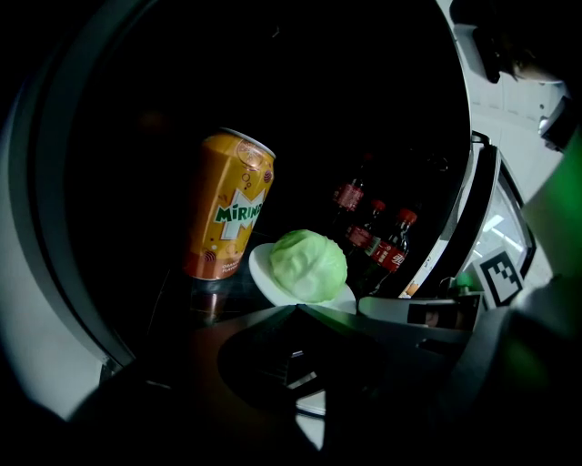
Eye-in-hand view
In the actual world, the spot at pixel (214, 187) is how far from the spot at pixel (298, 310)?
about 11.6 cm

For this image, determine the depth of the spot at pixel (298, 310).
about 9.7 cm

Find the distance between the spot at pixel (214, 187) and the camera.
about 9.6 cm

